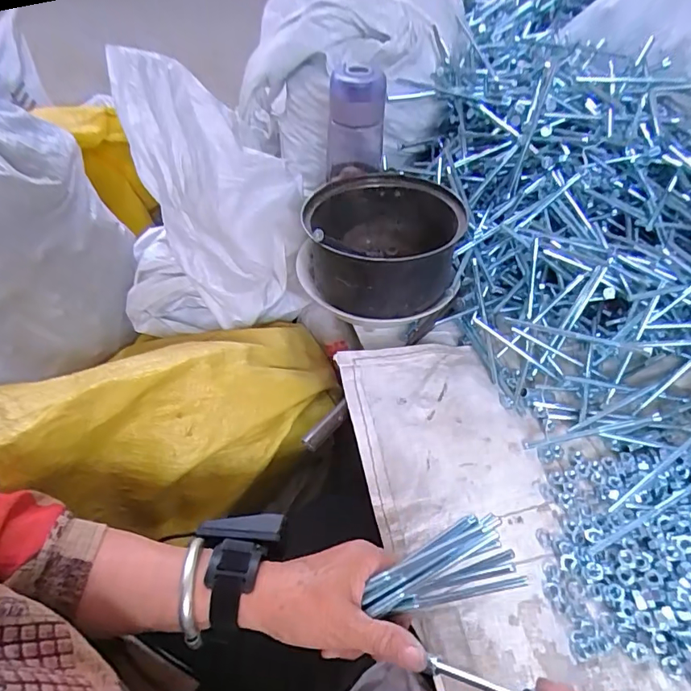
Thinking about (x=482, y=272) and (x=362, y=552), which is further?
(x=482, y=272)

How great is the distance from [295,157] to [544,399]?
0.440 metres

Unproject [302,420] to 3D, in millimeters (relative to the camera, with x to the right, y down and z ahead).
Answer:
(-50, 88, 558)

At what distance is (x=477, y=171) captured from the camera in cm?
57.1

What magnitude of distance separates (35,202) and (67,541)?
311 mm

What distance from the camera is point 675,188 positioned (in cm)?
52.8

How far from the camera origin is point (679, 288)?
0.477 meters

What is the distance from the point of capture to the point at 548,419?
492mm

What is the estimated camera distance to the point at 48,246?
0.469 m

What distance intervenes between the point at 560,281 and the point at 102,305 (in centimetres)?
51.7

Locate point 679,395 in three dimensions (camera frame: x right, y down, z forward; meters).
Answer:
(0.356, 0.054, 0.512)

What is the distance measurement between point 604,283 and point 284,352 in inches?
14.08

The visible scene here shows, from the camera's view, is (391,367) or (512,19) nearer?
(391,367)

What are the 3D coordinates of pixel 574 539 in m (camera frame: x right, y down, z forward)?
(0.196, 0.166, 0.411)

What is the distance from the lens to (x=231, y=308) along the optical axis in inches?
22.65

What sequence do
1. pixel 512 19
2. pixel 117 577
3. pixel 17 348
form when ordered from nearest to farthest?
pixel 117 577 → pixel 17 348 → pixel 512 19

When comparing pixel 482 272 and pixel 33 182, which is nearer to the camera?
pixel 33 182

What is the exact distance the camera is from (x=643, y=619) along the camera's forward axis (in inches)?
14.45

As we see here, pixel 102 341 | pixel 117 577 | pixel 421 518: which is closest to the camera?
pixel 117 577

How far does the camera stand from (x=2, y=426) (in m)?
0.370

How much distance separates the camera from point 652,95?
50.9 cm

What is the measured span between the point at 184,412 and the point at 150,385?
45mm

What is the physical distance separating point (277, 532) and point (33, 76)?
3.439 ft
